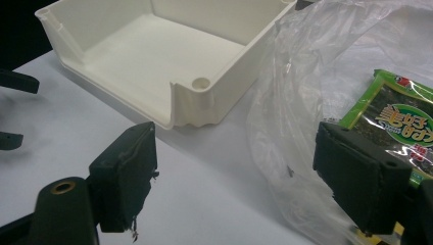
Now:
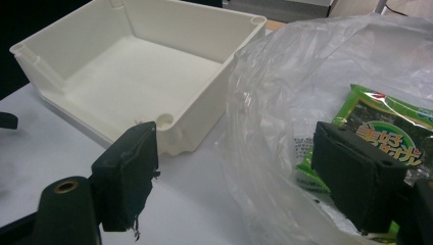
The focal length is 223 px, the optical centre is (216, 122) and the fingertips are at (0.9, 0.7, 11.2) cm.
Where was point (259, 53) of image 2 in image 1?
[300, 23]
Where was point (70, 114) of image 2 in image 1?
[93, 83]
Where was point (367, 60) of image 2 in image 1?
[393, 46]
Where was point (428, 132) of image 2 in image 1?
out of view
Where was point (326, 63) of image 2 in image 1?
[349, 50]
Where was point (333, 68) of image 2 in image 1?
[355, 55]
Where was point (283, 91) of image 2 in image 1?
[319, 62]
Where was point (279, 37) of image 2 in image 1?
[319, 9]
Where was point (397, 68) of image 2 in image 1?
[423, 56]
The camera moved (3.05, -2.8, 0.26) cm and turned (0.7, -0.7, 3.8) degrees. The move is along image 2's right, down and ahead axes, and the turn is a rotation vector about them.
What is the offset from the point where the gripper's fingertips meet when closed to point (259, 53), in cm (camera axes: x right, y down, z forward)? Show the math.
Match in image 1: (300, 23)
Lens distortion: small
With the camera's turn undone = (300, 23) rotated by (-0.7, 0.7, -3.8) degrees = (296, 20)
Parallax in x = 296 - 259 = 37 px
Pixels from centre = 296 - 216 = 80 px
Depth = (focal length · move right - pixels from centre · move ahead) / parallax = (223 · 3.05 - 80 · 0.26) / 37 = (680.15 - 20.8) / 37 = 659.35 / 37 = 17.8 cm
Right of the camera = (x - centre x) · depth / focal length = (259 - 216) · 17.8 / 223 = 3.4 cm
Down from the camera = (y - centre y) · depth / focal length = (53 - 122) · 17.8 / 223 = -5.5 cm
From the fingertips = (right, down, depth) - fingertips = (3.4, -5.5, 17.8) - (0.9, 0.7, 11.2) = (2.5, -6.2, 6.6) cm
Between the fingers? no
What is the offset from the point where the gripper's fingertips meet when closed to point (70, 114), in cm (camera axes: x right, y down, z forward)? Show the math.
Match in image 1: (93, 83)
Lens distortion: small
With the camera's turn undone = (93, 83) rotated by (-0.7, 0.7, -3.8) degrees = (95, 94)
Parallax in x = 95 - 70 = 25 px
Pixels from centre = 95 - 216 = -121 px
Depth = (focal length · move right - pixels from centre · move ahead) / parallax = (223 · 3.05 - (-121) · 0.26) / 25 = (680.15 - (-31.46)) / 25 = 711.61 / 25 = 28.5 cm
Right of the camera ≈ -18.8 cm
Down from the camera ≈ -0.9 cm
From the fingertips = (right, down, depth) - fingertips = (-18.8, -0.9, 28.5) - (0.9, 0.7, 11.2) = (-19.7, -1.6, 17.3) cm
Between the fingers? no
